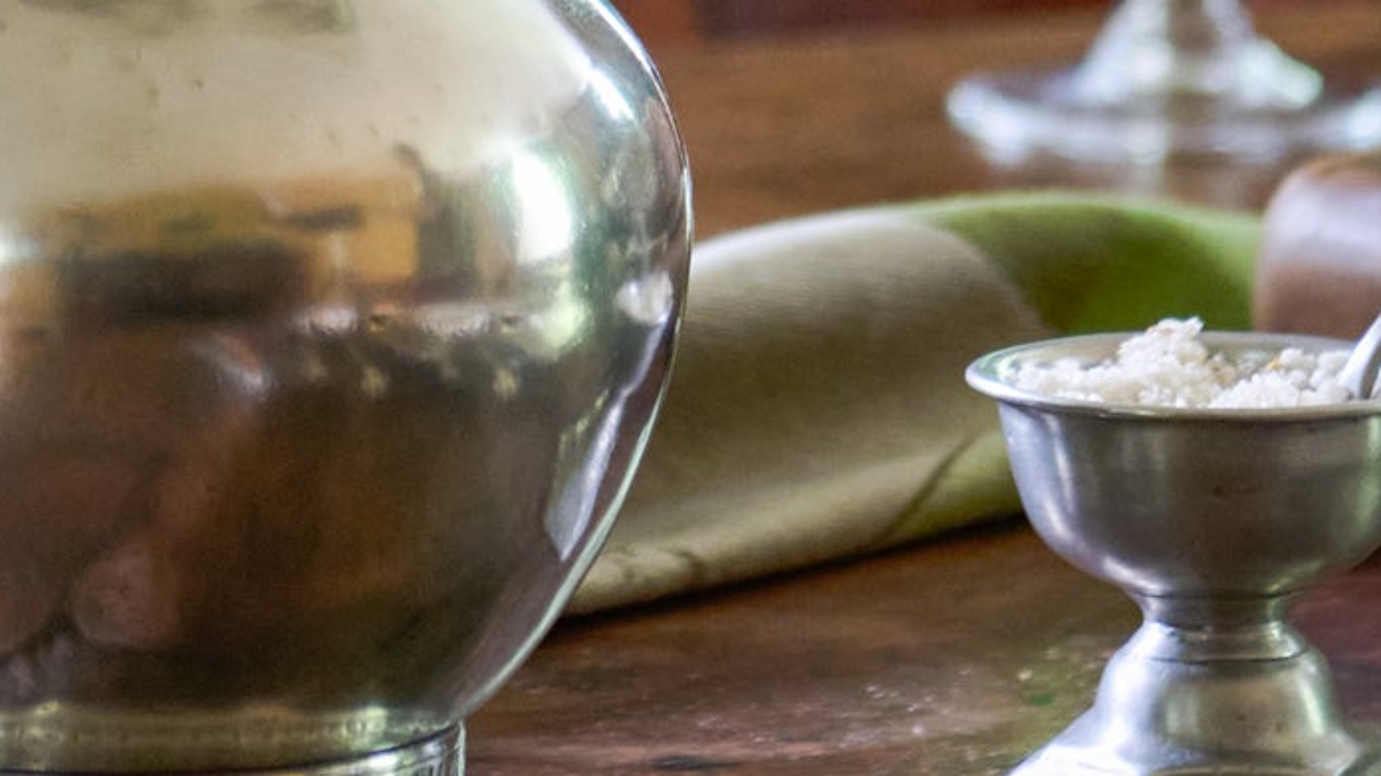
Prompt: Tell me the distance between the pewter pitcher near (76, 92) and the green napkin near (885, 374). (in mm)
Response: 227 mm.

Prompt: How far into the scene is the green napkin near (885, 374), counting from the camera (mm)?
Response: 1164 mm.

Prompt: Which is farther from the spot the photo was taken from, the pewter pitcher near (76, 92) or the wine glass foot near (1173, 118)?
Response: The wine glass foot.

